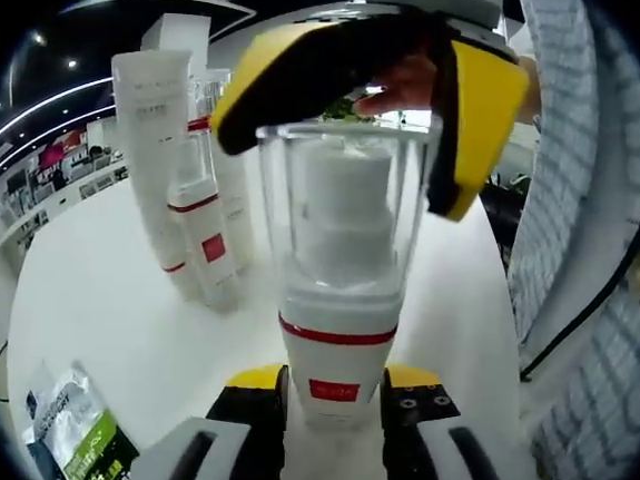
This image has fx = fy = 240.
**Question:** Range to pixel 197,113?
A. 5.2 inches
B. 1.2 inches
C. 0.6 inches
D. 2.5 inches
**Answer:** A. 5.2 inches

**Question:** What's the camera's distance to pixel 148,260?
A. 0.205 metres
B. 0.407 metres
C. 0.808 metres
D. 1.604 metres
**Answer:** A. 0.205 metres

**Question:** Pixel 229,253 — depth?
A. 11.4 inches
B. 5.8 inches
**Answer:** B. 5.8 inches

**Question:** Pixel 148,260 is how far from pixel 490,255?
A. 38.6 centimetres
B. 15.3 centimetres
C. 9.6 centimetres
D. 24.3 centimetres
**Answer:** A. 38.6 centimetres

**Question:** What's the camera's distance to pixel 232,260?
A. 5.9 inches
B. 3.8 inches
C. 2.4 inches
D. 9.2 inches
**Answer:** A. 5.9 inches

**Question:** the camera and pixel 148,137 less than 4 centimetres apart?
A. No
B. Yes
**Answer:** A. No

